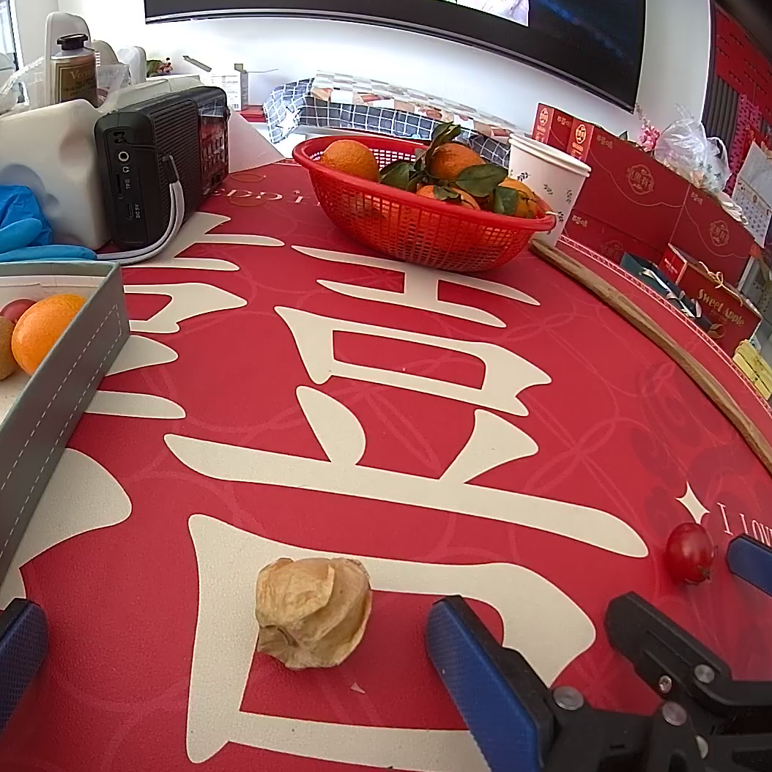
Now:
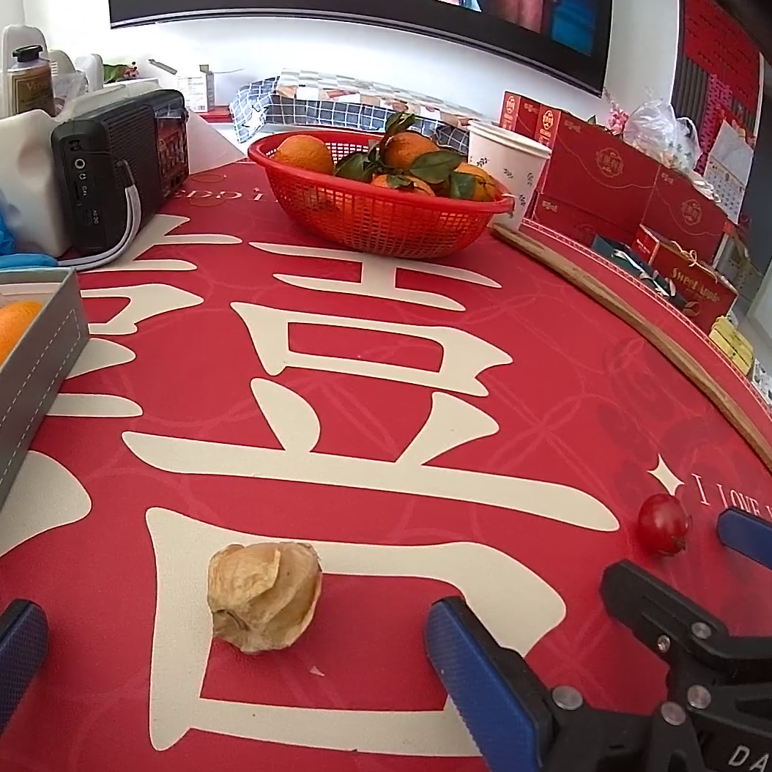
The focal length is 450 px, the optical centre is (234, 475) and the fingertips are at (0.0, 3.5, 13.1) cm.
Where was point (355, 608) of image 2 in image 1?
[396, 626]
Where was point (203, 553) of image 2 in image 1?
[248, 564]
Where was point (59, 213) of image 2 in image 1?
[100, 205]
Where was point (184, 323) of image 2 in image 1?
[227, 325]
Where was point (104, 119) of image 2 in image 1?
[150, 113]
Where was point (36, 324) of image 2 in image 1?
[80, 319]
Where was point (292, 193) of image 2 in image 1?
[337, 198]
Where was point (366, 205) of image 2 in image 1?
[412, 215]
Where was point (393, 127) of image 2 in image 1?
[440, 138]
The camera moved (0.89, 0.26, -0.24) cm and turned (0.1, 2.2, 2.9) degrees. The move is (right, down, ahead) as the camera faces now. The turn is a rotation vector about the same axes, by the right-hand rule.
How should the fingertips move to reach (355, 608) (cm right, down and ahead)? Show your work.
In image 1: (396, 626)
Lens distortion: too large to triangulate
Estimated depth ≈ 11.7 cm
Right of the camera ≈ 3.3 cm
Down from the camera ≈ 3.7 cm
From the fingertips = (right, down, depth) - fingertips = (3.3, 3.7, 11.7) - (0.0, 3.5, 13.1) = (3.3, 0.2, -1.4) cm
Between the fingers? maybe
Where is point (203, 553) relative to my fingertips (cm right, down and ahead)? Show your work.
In image 1: (248, 564)
Lens distortion: small
Without the rotation = (248, 564) rotated by (-0.1, -2.2, -2.9) degrees = (235, 564)
Parallax in x = 235 - 203 = 32 px
Pixels from centre = 235 - 234 = 1 px
Depth = (focal length · move right - pixels from centre · move ahead) / parallax = (450 · 0.89 - 1 · (-0.24)) / 32 = (400.5 - (-0.24)) / 32 = 400.74 / 32 = 12.5 cm
Right of the camera = (x - centre x) · depth / focal length = (203 - 234) · 12.5 / 450 = -0.9 cm
Down from the camera = (y - centre y) · depth / focal length = (553 - 475) · 12.5 / 450 = 2.2 cm
From the fingertips = (right, down, depth) - fingertips = (-0.9, 2.2, 12.5) - (0.0, 3.5, 13.1) = (-0.9, -1.3, -0.6) cm
Between the fingers? maybe
